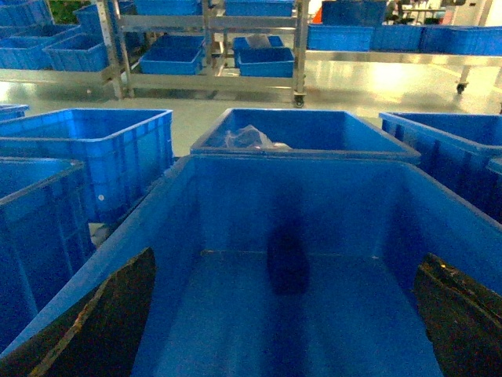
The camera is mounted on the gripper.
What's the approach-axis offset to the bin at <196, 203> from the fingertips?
32.6 cm.

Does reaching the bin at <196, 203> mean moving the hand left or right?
Going by the photo, left.

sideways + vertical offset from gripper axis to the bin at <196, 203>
The gripper should go 9.7 cm to the left and 17.9 cm down.

